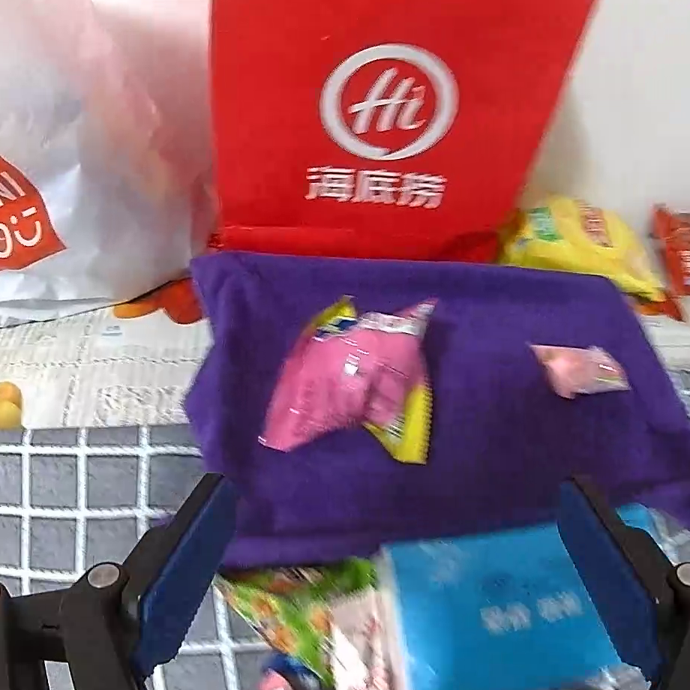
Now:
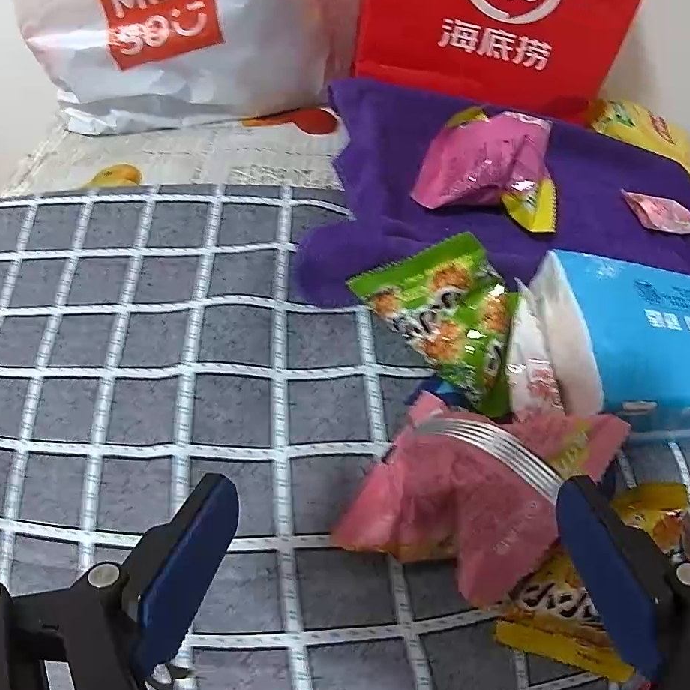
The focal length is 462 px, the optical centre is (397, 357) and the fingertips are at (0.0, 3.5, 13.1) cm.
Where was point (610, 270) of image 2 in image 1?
[451, 570]
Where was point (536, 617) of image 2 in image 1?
out of view
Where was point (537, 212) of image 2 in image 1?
[404, 441]
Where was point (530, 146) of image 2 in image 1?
[388, 373]
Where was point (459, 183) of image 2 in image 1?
[311, 423]
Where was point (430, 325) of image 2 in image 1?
[265, 629]
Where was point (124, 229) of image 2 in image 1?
[10, 485]
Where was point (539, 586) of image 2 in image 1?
out of view
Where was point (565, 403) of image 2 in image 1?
out of view
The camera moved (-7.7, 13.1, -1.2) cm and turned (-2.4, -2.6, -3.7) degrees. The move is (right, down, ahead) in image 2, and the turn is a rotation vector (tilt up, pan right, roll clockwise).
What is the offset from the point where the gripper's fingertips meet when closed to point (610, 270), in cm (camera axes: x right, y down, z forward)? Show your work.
Match in image 1: (451, 570)
Lens distortion: too large to triangulate
Depth by eye ≈ 20.5 cm
Right of the camera ≈ 10.4 cm
Down from the camera ≈ -4.2 cm
From the fingertips = (right, down, depth) - fingertips = (10.4, -4.2, 20.5) - (0.0, 3.5, 13.1) = (10.4, -7.7, 7.4) cm
If I closed now, would that point be between the fingertips? no
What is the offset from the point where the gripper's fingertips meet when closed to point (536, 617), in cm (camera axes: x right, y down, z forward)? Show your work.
Match in image 1: out of view, so can't triangulate
Depth by eye ≈ 14.8 cm
Right of the camera ≈ 5.2 cm
Down from the camera ≈ 9.8 cm
From the fingertips = (right, down, depth) - fingertips = (5.2, 9.8, 14.8) - (0.0, 3.5, 13.1) = (5.2, 6.3, 1.7) cm
If I closed now, would that point be between the fingertips? no
